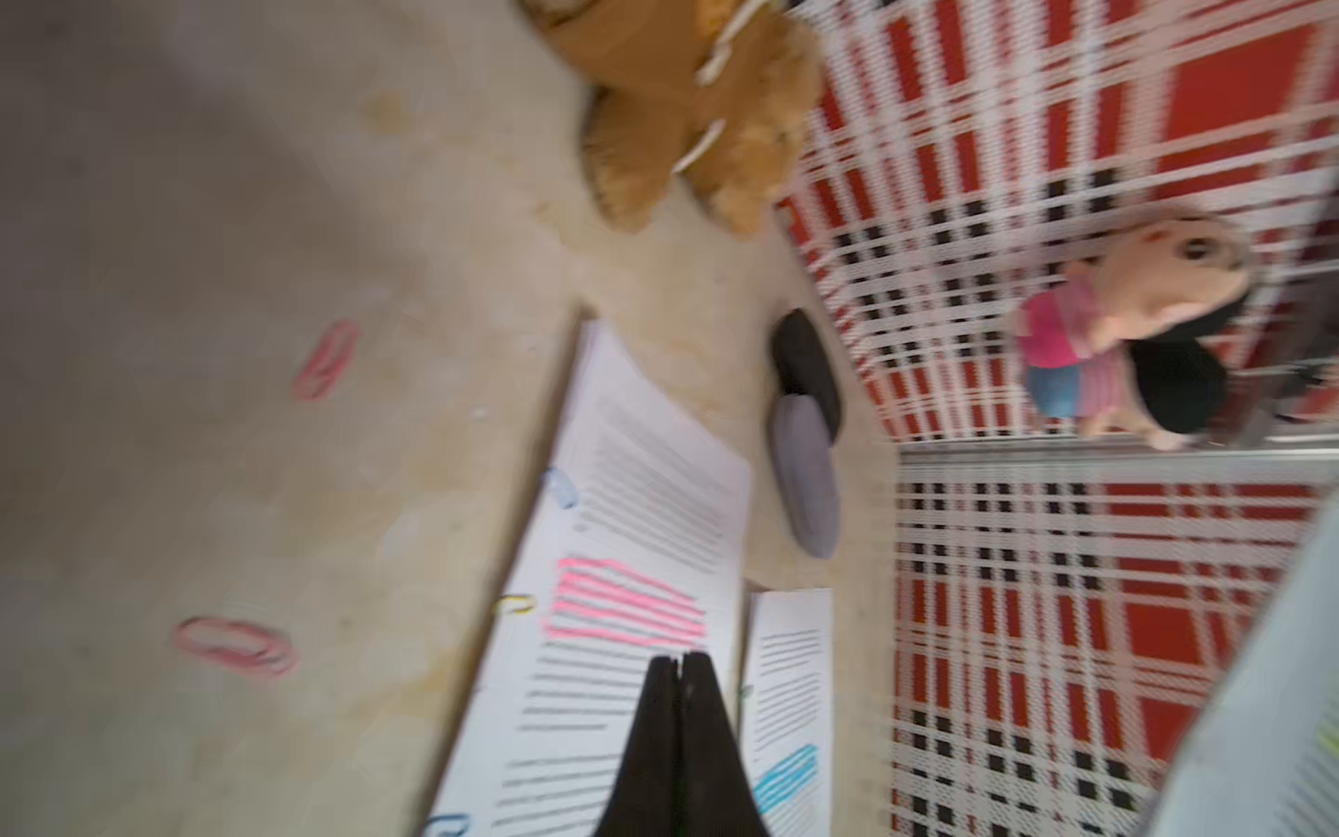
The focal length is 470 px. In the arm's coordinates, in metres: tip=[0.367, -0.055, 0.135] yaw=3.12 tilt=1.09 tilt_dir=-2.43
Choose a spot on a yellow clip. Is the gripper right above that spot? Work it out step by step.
Yellow clip: pixel (515, 602)
Spot straight below the gripper: (389, 602)
Gap right in the image ≈ 0.053 m
Gap up in the image ≈ -0.009 m
Image right, in the arm's axes = (cos(yaw), sin(yaw)) = (cos(3.12), sin(3.12)) = (-1.000, 0.022)
Image up, in the arm's axes = (-sin(yaw), cos(yaw)) = (-0.022, -1.000)
Move = gap right × image right + gap up × image up = 0.053 × (-1.000, 0.022) + (-0.009) × (-0.022, -1.000) = (-0.053, 0.010) m
Goal = tip + move = (0.367, -0.055) + (-0.053, 0.010) = (0.314, -0.045) m
Length of the move = √((-0.053)² + 0.010²) = 0.054 m
Lined up (within 0.02 m)? 0.054 ≥ 0.02, so no
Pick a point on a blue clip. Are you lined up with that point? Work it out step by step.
Blue clip: pixel (561, 486)
Spot straight below the gripper: (389, 602)
Gap right in the image ≈ 0.075 m
Gap up in the image ≈ 0.039 m
Image right, in the arm's axes = (cos(yaw), sin(yaw)) = (cos(3.12), sin(3.12)) = (-1.000, 0.022)
Image up, in the arm's axes = (-sin(yaw), cos(yaw)) = (-0.022, -1.000)
Move = gap right × image right + gap up × image up = 0.075 × (-1.000, 0.022) + 0.039 × (-0.022, -1.000) = (-0.076, -0.037) m
Goal = tip + move = (0.367, -0.055) + (-0.076, -0.037) = (0.291, -0.092) m
Length of the move = √((-0.076)² + (-0.037)²) = 0.085 m
Lined up (within 0.02 m)? 0.085 ≥ 0.02, so no
